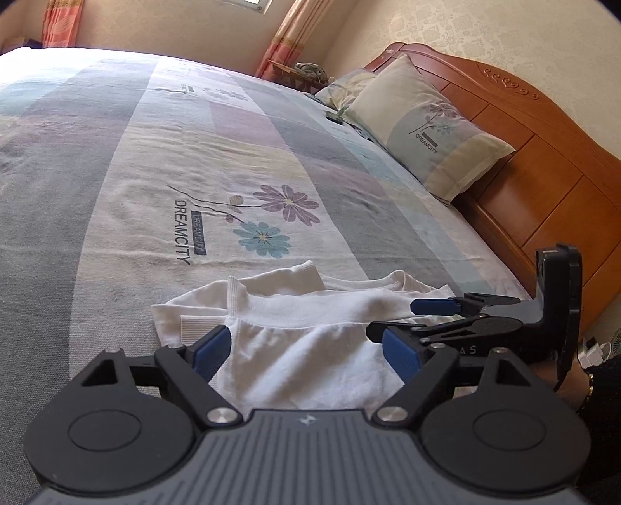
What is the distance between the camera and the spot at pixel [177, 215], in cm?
The camera sees the spot at pixel [177, 215] at a depth of 30.5cm.
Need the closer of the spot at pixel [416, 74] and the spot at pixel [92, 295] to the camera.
From the camera's viewpoint, the closer of the spot at pixel [416, 74] and the spot at pixel [92, 295] is the spot at pixel [92, 295].
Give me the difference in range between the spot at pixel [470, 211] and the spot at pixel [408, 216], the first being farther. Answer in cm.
The extra depth of the spot at pixel [470, 211] over the spot at pixel [408, 216] is 30.8cm.
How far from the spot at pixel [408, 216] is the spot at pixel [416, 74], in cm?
The spot at pixel [408, 216] lies at a distance from the spot at pixel [416, 74] of about 77.7cm.
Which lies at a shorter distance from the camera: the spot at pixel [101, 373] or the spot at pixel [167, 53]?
Measured from the camera, the closer of the spot at pixel [101, 373] and the spot at pixel [167, 53] is the spot at pixel [101, 373].
